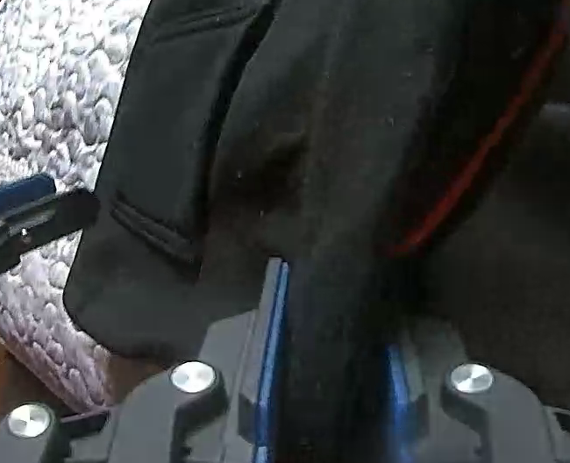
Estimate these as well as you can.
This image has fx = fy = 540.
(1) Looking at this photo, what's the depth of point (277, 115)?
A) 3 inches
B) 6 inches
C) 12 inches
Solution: B
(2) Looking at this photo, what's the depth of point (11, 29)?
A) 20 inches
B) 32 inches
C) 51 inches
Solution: A
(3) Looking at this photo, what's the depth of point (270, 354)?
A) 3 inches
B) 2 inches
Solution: A
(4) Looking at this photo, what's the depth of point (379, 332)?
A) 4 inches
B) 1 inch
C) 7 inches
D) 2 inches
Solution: A
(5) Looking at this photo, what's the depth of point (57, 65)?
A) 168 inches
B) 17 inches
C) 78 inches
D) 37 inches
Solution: B
